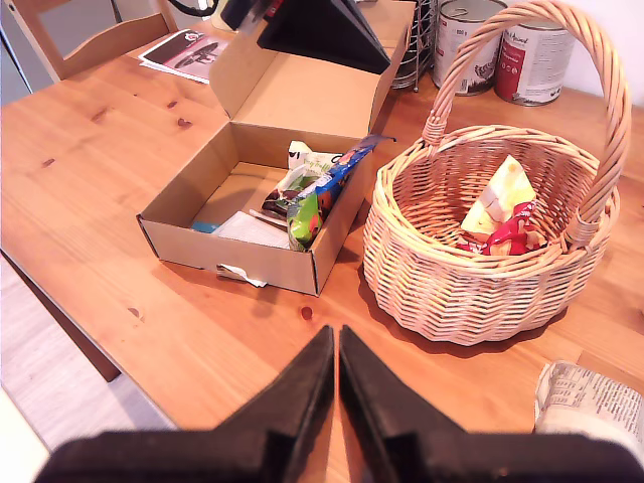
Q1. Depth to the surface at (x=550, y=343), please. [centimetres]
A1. The camera is 41.2 cm from the surface at (x=550, y=343).

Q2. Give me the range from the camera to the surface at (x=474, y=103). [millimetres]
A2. Close to 715 mm.

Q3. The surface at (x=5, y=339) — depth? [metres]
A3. About 1.368 m from the camera.

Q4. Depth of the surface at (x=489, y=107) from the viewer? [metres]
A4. 0.703 m, roughly.

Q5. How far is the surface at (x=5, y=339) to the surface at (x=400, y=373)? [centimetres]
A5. That's roughly 142.5 cm.

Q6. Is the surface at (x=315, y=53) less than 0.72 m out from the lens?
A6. yes

